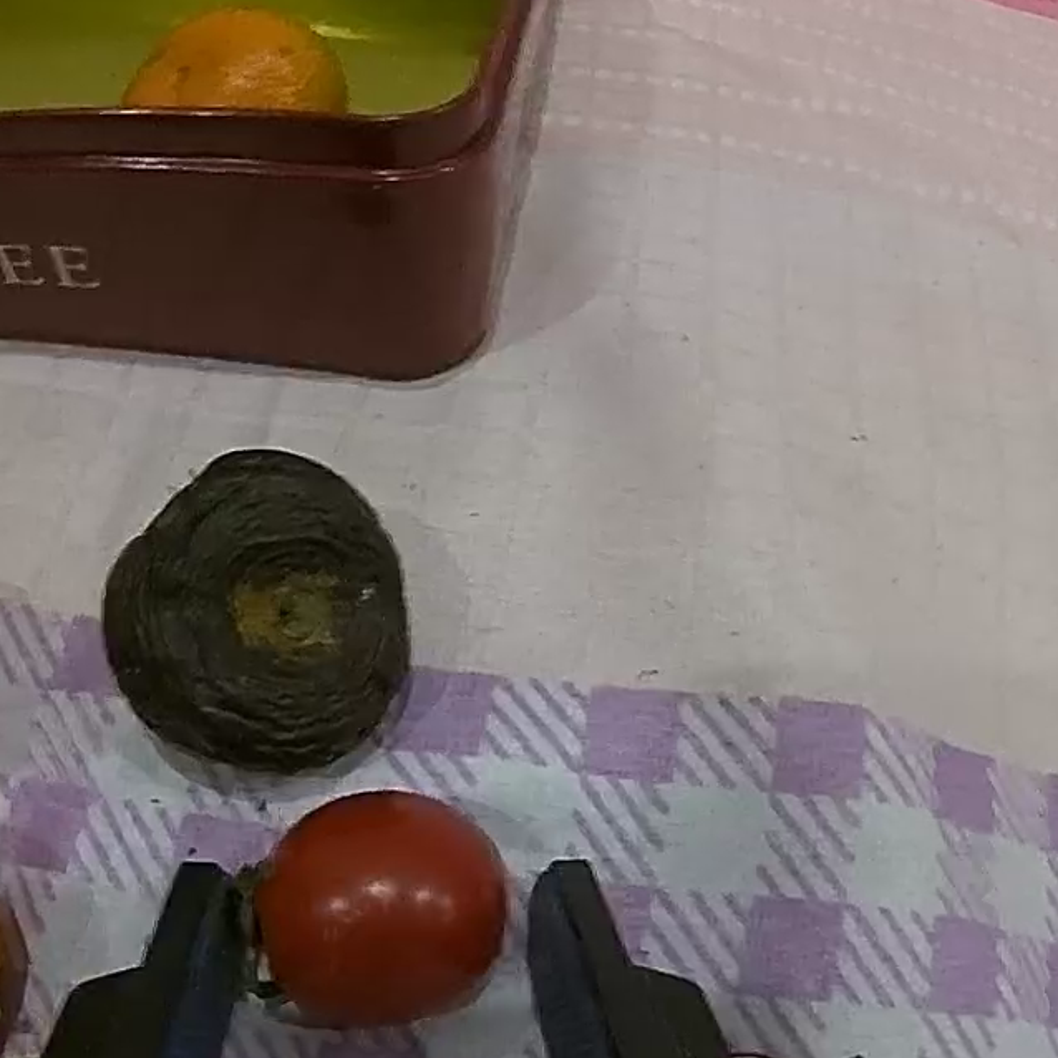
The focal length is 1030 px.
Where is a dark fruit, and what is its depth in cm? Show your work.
Position in the image: (251, 619)
Edge pixels: (155, 732), (373, 514)
Span in pixels = √((373 − 155)² + (732 − 514)²) = 308 px
True span ≈ 3.8 cm
Depth = focal length × true span ÷ span in pixels = 1030 × 3.8 ÷ 308 = 12.7 cm
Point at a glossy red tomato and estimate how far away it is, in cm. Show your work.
Position in the image: (380, 902)
Edge pixels: (254, 908), (504, 908)
Span in pixels = 504 − 254 = 250 px
True span ≈ 2.8 cm
Depth = focal length × true span ÷ span in pixels = 1030 × 2.8 ÷ 250 = 11.5 cm
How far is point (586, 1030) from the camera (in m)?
0.090
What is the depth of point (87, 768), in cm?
13.7
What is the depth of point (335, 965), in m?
0.107
